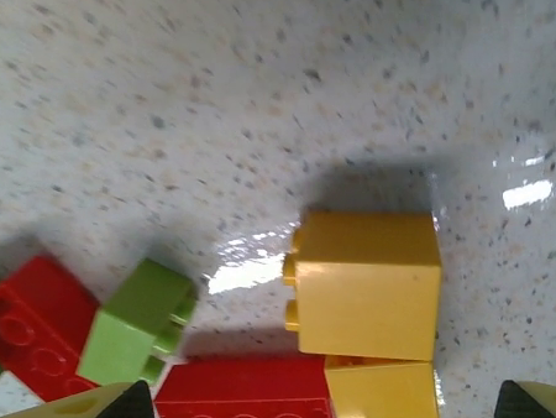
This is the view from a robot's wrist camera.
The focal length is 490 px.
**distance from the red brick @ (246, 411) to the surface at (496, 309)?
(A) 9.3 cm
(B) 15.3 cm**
(A) 9.3 cm

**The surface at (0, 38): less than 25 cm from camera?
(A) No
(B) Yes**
(B) Yes

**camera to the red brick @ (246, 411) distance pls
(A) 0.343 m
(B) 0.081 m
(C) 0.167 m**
(C) 0.167 m

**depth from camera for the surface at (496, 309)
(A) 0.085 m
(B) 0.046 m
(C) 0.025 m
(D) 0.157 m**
(D) 0.157 m

